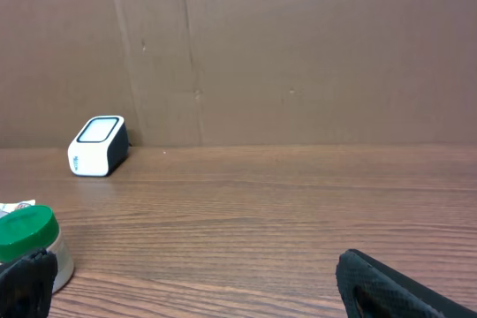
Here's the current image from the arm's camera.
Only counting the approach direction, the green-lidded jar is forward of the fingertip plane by 16.0 centimetres.
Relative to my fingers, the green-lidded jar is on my left.
